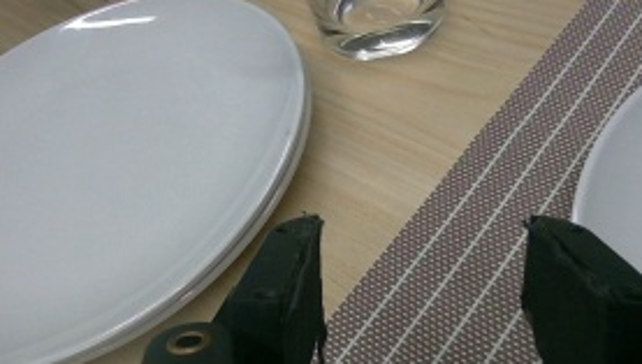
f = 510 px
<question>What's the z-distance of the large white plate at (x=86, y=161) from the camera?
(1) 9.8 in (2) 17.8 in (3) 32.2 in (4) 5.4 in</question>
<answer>(1) 9.8 in</answer>
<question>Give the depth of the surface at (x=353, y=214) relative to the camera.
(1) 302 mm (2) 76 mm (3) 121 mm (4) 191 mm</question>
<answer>(4) 191 mm</answer>
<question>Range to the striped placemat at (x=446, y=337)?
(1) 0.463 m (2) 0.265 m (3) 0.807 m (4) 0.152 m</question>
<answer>(4) 0.152 m</answer>
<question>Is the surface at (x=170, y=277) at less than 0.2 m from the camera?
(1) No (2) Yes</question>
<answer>(2) Yes</answer>
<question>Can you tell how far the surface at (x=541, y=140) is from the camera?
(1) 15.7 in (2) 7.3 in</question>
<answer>(2) 7.3 in</answer>
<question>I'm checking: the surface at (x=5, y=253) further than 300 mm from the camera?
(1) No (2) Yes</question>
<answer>(1) No</answer>
